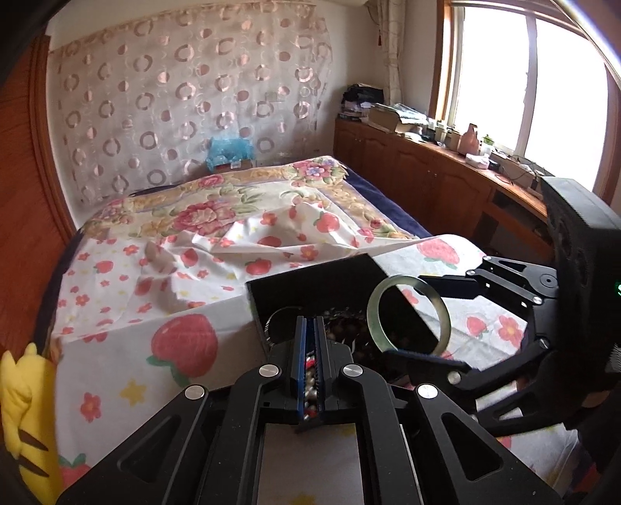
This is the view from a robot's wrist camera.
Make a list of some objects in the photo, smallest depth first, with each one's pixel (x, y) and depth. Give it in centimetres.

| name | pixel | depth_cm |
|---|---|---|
| black open box | [349, 283] | 24.4 |
| floral blanket | [153, 303] | 48.5 |
| pink bottle | [469, 143] | 112.3 |
| wooden cabinet | [434, 185] | 125.8 |
| cardboard box | [390, 120] | 138.8 |
| blue plastic bag | [221, 151] | 163.0 |

